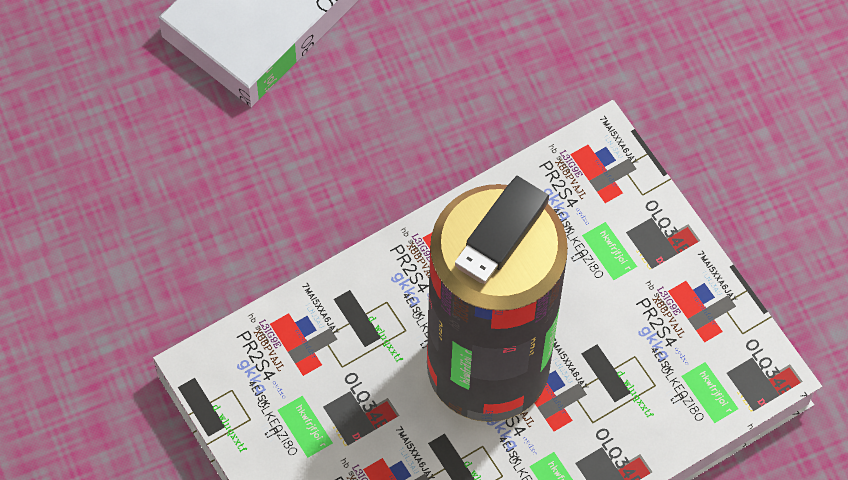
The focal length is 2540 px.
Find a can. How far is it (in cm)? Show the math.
Pixel: (493, 317)
Opposite edges: (429, 294), (558, 311)
Span in the image = sqrt((558 - 429)^2 + (311 - 294)^2) = 130 px
True span: about 5.1 cm
Depth = focal length * true span / span in the image = 2540 * 5.1 / 130 = 99.6 cm
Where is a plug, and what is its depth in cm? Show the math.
Pixel: (502, 229)
Opposite edges: (468, 275), (533, 186)
Span in the image = sqrt((533 - 468)^2 + (275 - 186)^2) = 110 px
True span: about 4.4 cm
Depth = focal length * true span / span in the image = 2540 * 4.4 / 110 = 101.6 cm
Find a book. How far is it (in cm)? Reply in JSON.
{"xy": [620, 360], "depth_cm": 110.0}
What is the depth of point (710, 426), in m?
1.088
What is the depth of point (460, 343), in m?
1.011
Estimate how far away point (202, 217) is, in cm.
115.2
